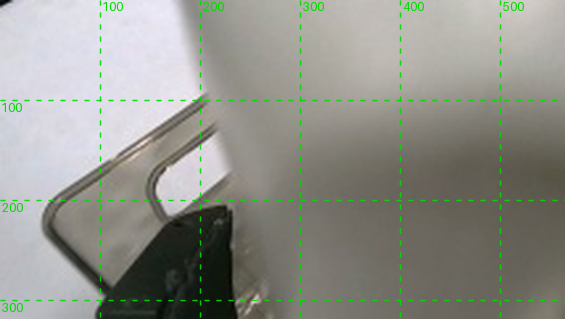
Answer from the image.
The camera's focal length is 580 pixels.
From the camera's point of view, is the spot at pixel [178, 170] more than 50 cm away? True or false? false
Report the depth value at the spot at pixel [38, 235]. Somewhere near 27.6 cm.
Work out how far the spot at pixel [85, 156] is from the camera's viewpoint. Its depth is about 30.6 cm.
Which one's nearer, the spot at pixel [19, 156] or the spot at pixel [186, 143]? The spot at pixel [186, 143], I think.
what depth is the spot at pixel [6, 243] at Somewhere near 27.5 cm.
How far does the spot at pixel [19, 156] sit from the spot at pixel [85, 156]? My estimate is 3.6 cm.
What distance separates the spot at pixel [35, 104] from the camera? Its depth is about 34.0 cm.
